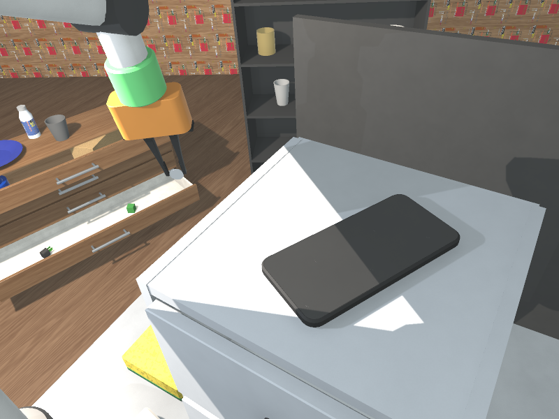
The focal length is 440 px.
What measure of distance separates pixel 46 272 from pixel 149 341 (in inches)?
49.41

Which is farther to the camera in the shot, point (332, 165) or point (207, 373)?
point (332, 165)

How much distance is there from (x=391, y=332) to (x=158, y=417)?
1.207 feet

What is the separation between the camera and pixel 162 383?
22.33 inches

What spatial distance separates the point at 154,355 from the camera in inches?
23.20

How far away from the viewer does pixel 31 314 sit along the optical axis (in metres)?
1.67

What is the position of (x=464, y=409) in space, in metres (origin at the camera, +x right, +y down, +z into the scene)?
(0.106, 0.115, 0.255)

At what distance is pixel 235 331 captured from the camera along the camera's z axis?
303mm

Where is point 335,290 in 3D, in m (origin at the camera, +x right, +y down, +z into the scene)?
(0.039, 0.058, 0.315)

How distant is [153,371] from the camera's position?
0.57 meters

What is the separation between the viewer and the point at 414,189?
1.342 feet

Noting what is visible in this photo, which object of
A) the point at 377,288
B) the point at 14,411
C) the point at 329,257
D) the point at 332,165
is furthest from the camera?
the point at 14,411

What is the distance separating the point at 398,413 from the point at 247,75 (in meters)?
1.73

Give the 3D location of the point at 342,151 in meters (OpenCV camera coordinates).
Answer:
(0.065, -0.061, 0.464)

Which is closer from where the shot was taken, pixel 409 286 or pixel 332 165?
pixel 409 286

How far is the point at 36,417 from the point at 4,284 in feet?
4.07

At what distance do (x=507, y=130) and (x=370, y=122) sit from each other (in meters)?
0.27

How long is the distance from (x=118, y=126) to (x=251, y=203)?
0.34 metres

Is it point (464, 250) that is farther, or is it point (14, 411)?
point (14, 411)

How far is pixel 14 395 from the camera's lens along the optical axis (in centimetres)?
142.6

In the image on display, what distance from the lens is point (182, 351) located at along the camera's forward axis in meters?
0.35

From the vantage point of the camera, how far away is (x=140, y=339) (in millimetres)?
610

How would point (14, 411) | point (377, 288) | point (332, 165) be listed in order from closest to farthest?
point (377, 288)
point (332, 165)
point (14, 411)
